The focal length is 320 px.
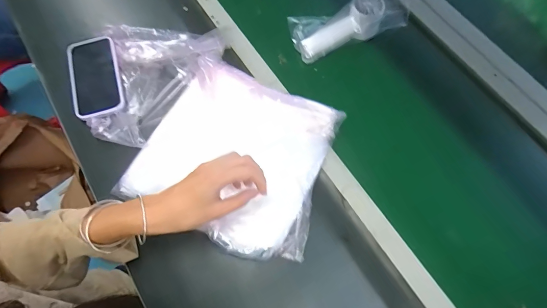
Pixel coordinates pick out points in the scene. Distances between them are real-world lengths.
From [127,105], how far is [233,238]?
0.905 feet

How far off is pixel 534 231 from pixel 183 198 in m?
0.480

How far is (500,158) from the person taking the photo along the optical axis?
48.5cm

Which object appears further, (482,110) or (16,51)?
(16,51)

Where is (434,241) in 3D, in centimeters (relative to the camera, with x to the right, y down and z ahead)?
(25.5, 13.9, 50.1)

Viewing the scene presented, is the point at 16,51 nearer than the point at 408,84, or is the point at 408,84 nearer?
the point at 408,84

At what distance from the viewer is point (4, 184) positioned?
1105 mm

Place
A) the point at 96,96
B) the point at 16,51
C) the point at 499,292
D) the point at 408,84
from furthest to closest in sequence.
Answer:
1. the point at 16,51
2. the point at 408,84
3. the point at 96,96
4. the point at 499,292

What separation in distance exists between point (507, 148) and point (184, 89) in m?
0.514

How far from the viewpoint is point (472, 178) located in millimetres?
496

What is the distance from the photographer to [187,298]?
490 mm

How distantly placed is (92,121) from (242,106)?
0.777ft

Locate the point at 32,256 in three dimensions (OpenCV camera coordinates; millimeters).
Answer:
(-265, 113, 348)

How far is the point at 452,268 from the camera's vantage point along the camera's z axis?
1.559 ft

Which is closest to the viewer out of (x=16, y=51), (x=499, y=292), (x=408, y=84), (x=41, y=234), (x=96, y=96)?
(x=41, y=234)

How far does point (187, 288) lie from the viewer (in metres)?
0.494

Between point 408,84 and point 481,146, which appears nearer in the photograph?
point 481,146

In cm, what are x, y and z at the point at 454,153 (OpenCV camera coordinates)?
(29.4, 0.0, 51.3)

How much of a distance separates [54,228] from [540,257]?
611 mm

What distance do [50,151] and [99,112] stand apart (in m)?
0.718

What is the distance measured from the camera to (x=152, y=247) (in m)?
0.488

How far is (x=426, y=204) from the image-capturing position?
1.701ft

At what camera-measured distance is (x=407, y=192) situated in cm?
53.7
